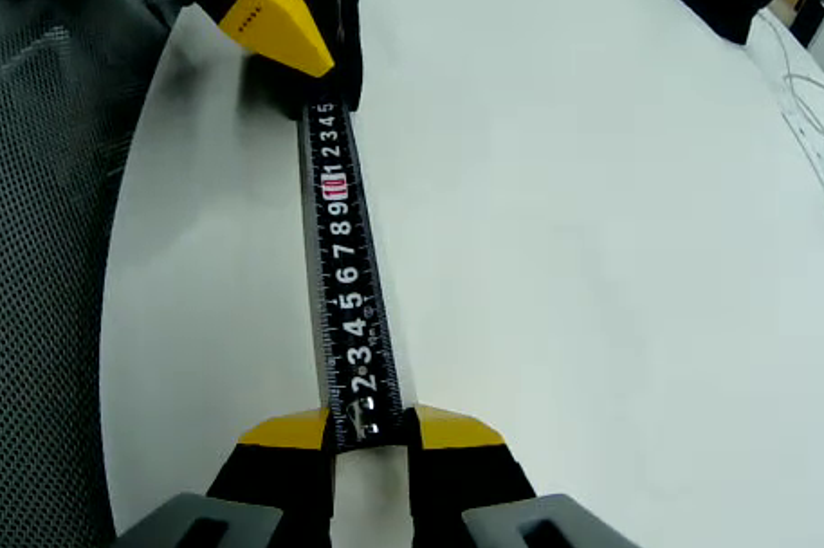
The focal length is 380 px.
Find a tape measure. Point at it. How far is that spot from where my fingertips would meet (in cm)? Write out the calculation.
Where the fingertips would meet: pixel (372, 406), depth ≈ 12.5 cm
Tape measure: pixel (356, 356), depth ≈ 12.2 cm
Ahead = object depth − fingertip depth = 12.2 − 12.5 = -0.3 cm
Right of the fingertips ≈ -0.6 cm
Down from the fingertips ≈ -2.1 cm
Total distance = √(ahead² + right² + down²) = √((-0.3)² + (-0.6)² + (-2.1)²) = 2.2 cm
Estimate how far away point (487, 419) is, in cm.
12.2
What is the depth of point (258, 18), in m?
0.13
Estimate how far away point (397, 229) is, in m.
0.16
